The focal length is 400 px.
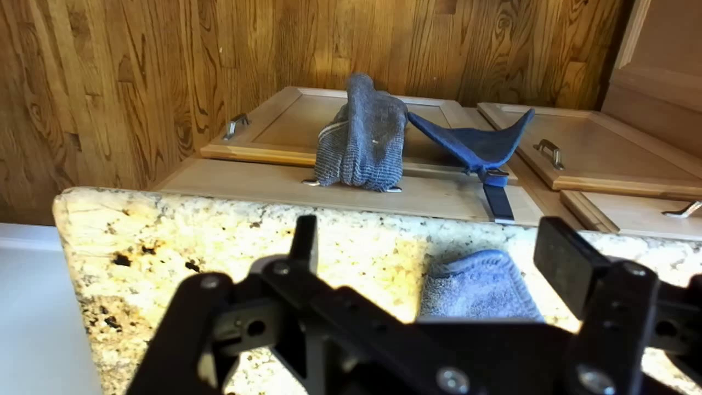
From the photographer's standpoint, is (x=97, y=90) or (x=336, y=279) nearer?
(x=336, y=279)

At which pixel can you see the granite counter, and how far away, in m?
[181,236], 0.419 m

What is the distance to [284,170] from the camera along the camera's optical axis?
55.9cm

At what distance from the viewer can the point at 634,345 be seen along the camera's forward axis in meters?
0.080

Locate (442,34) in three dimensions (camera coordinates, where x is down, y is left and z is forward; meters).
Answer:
(-0.480, -0.260, 1.178)

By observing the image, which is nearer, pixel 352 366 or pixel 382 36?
pixel 352 366

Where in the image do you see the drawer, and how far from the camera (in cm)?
[258, 181], 51.2 cm

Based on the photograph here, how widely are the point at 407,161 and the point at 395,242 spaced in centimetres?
24.3

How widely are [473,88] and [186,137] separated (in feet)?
3.167

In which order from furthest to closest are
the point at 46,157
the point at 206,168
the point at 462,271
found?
the point at 46,157 → the point at 206,168 → the point at 462,271

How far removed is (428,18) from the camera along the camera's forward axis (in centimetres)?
116.5

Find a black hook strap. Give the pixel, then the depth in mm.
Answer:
[498, 203], 461 mm

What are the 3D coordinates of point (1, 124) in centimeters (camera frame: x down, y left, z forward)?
(-26.4, 125.0, 143.0)

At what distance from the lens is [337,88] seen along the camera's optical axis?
127.2 centimetres

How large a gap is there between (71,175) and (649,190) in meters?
1.745

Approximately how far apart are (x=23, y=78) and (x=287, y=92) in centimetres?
97.4

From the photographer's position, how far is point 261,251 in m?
0.419

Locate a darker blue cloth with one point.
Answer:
[477, 146]

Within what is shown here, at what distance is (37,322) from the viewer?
1272mm

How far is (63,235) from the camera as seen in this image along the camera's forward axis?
431mm

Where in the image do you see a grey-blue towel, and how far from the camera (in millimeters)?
[361, 136], 533 millimeters

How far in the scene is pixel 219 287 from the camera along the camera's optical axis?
0.105m
